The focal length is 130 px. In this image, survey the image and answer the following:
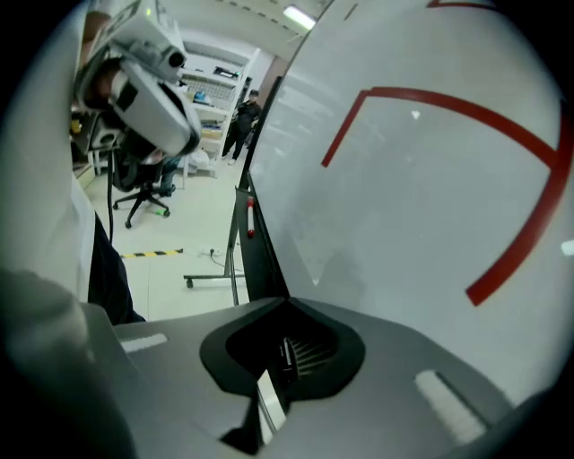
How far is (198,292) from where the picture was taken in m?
0.708

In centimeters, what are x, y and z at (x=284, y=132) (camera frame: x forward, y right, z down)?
(20.8, -0.5, -17.2)

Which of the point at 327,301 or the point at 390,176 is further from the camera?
the point at 327,301

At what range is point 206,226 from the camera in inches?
43.32

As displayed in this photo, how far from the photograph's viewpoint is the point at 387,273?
0.066 meters

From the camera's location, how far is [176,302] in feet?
1.990

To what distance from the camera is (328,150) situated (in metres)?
0.115

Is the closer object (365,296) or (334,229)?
(365,296)

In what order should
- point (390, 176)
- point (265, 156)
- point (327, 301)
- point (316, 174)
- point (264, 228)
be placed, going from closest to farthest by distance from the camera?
point (390, 176), point (327, 301), point (316, 174), point (264, 228), point (265, 156)

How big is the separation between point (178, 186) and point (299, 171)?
1.768m

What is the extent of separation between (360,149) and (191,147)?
0.422 ft

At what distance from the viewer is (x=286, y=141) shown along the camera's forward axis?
199 millimetres

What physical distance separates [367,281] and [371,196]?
0.055 meters

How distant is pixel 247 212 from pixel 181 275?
848mm

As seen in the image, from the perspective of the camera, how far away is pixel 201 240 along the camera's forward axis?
97.9cm

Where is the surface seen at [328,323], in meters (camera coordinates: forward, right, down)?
(0.065, 0.023, 0.052)

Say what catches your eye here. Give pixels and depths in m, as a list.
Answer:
- marker (250, 216): 0.248 m

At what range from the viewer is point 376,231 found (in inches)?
2.96
